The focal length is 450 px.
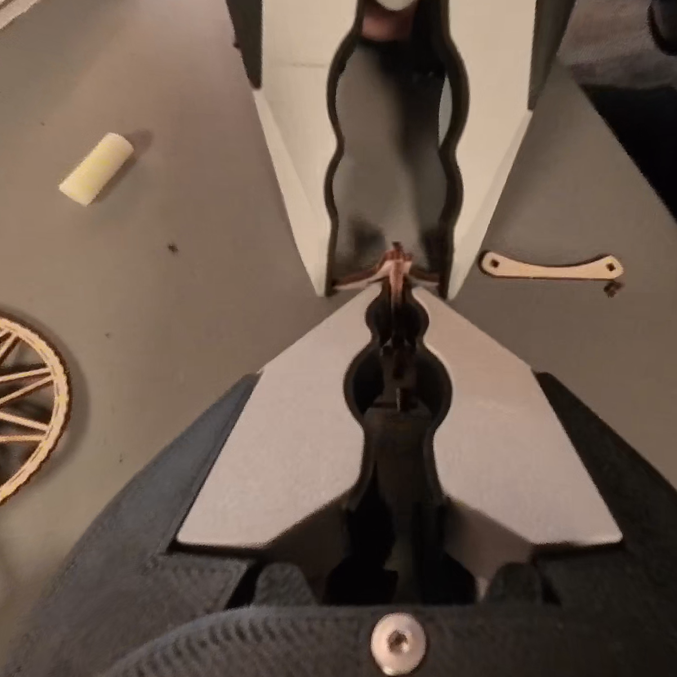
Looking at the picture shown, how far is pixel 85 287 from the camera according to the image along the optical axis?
0.541 ft

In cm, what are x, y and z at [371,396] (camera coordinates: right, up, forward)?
(0.9, -1.4, 10.7)

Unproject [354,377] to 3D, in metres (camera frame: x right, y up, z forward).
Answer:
(0.004, -0.008, 0.096)

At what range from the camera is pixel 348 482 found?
0.240ft

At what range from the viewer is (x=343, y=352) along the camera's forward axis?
102 mm

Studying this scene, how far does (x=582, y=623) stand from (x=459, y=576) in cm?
9.4

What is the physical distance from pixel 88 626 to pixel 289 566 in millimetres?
24

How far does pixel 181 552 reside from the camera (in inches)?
2.66

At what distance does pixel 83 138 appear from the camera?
0.18 meters

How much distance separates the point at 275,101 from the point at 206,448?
98 mm

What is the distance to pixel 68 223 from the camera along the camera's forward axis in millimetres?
173

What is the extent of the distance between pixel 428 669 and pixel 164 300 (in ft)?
0.46

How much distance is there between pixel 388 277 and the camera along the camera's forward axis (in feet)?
0.47

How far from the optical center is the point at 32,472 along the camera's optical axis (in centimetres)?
13.7

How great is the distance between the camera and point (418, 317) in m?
0.12

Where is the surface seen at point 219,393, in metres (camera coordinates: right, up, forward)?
(-0.036, -0.018, 0.153)
